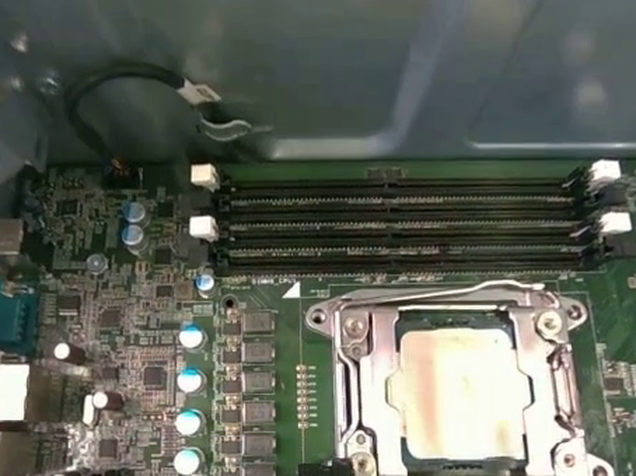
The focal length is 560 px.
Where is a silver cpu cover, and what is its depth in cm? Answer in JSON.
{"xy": [458, 416], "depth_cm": 18.5}
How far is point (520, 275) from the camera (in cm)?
20.7
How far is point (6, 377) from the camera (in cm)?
16.6
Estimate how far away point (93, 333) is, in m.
0.199
